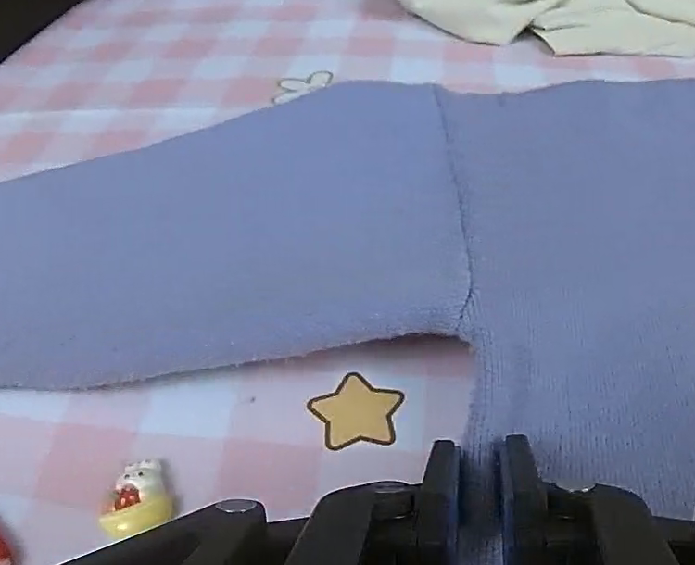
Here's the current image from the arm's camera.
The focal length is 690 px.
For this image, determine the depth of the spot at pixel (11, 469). It's about 0.173 meters away.
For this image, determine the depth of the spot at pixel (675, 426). It's about 0.156 meters away.
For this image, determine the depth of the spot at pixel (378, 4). It's about 0.404 meters away.
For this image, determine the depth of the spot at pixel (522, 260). It's about 0.212 meters away.
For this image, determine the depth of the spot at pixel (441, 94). It's about 0.287 meters away.
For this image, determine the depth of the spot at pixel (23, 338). It's about 0.202 meters away.
